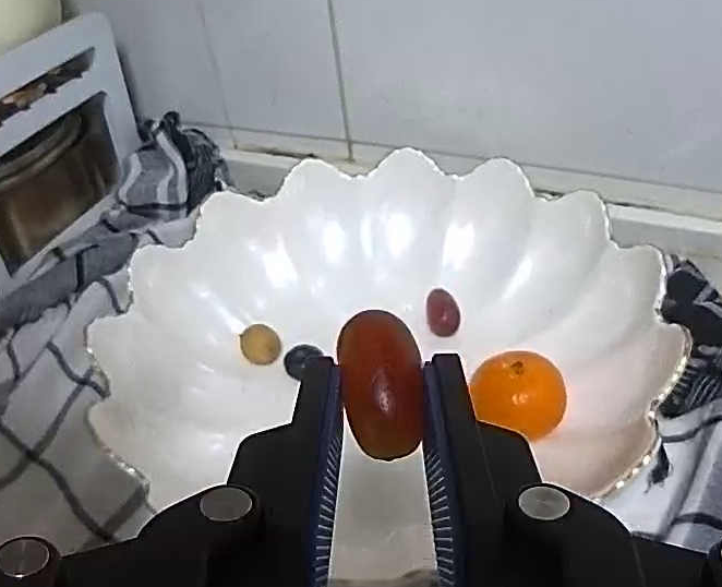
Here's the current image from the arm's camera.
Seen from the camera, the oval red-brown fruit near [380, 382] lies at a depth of 122 millimetres.
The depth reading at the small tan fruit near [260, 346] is 366 millimetres.
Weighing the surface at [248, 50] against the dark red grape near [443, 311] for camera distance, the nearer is the dark red grape near [443, 311].
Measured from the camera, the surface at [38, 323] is 420 millimetres away.
